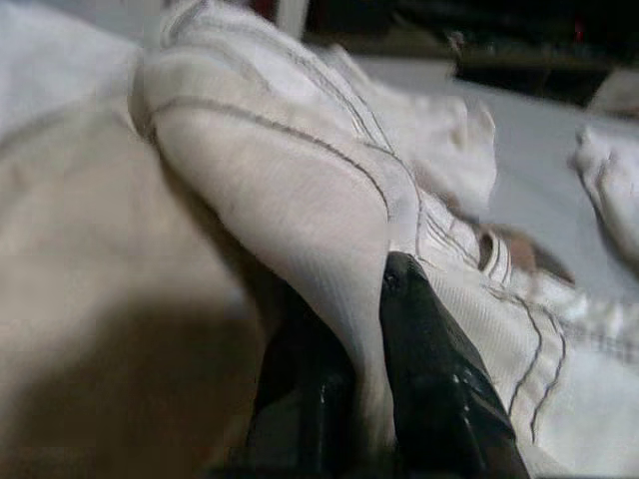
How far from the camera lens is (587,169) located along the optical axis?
441 millimetres

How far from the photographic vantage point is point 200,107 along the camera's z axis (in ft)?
0.237

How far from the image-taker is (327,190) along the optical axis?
2.58 inches

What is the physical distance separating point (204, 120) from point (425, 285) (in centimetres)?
4.8

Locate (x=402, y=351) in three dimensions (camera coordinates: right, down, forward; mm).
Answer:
(12, 17, 61)

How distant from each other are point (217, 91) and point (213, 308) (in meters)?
0.042

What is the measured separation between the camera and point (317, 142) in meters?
0.071

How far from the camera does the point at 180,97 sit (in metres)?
0.077

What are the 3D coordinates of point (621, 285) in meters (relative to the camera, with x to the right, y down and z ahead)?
(0.217, 0.032, 0.296)

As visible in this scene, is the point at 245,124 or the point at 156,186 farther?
the point at 156,186

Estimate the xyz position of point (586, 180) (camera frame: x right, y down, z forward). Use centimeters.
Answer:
(27.5, -6.5, 42.5)

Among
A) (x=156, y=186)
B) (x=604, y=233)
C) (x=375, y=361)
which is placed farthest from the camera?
(x=604, y=233)

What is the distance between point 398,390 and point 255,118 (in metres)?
0.051

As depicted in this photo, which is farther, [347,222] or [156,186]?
[156,186]

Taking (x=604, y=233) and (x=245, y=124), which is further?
(x=604, y=233)

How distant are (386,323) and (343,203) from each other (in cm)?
2.1

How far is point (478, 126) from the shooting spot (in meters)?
0.437

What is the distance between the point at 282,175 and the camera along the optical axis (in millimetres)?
64

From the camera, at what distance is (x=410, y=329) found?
0.204ft

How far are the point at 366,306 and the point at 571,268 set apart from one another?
295 millimetres

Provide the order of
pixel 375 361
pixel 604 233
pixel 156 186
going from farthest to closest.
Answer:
pixel 604 233 → pixel 156 186 → pixel 375 361

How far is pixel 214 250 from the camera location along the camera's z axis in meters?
0.084
